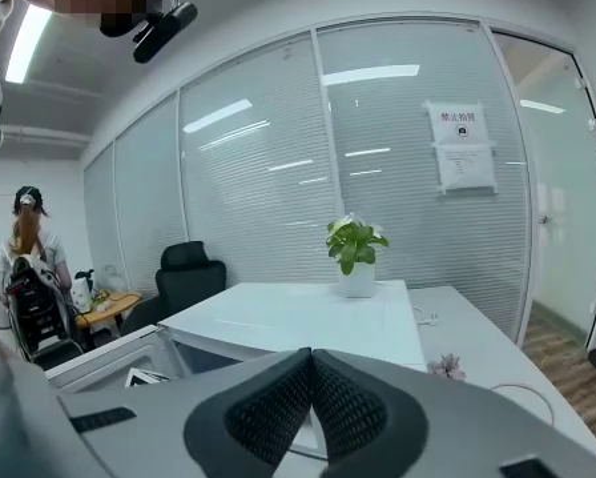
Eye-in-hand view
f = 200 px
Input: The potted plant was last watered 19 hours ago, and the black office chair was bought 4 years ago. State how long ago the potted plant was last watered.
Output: 19 hours ago
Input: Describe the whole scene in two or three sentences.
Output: This is a wide-angle view of an office with glass partitions and striped blinds behind white furniture. A leafy plant sits on a white surface, with an open compartment below it and a dark gripper in the foreground. On the left, a person with a long ponytail and a dark cap faces away, near a black chair and a small wooden table.
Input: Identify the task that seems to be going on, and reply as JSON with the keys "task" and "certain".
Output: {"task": "using a gripper at an open white drawer or compartment", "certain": false}
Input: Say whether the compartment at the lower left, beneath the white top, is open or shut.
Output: Open
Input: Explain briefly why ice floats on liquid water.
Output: Ice floats because water expands as it freezes, making ice less dense than liquid water.
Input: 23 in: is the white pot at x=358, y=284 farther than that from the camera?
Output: No
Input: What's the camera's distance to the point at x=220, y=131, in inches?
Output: 50.4 in
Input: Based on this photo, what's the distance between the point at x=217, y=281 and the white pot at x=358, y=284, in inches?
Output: 46.8 in
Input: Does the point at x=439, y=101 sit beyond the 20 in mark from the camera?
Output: Yes
